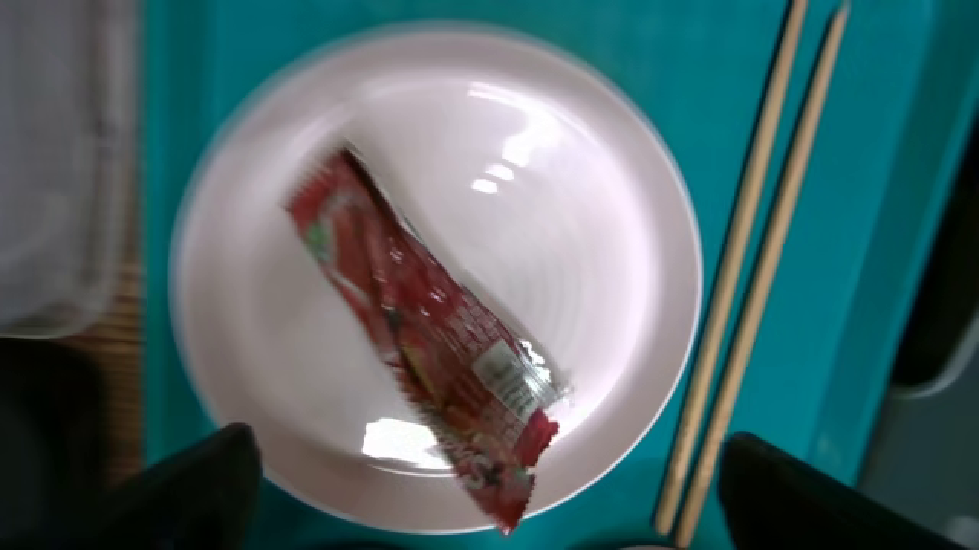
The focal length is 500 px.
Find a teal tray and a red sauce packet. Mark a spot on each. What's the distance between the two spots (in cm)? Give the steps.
Teal tray: pixel (684, 52), depth ≈ 19.3 cm
Red sauce packet: pixel (470, 372), depth ≈ 19.0 cm
Difference in the image plane ≈ 14.9 cm
Depth difference = 19.3 - 19.0 = 0.3 cm
Straight-line distance = √(difference in the image plane² + depth difference²) = √(14.9² + 0.3²) = 14.9 cm
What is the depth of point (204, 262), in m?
0.17
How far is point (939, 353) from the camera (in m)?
0.21
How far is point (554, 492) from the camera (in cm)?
20.5
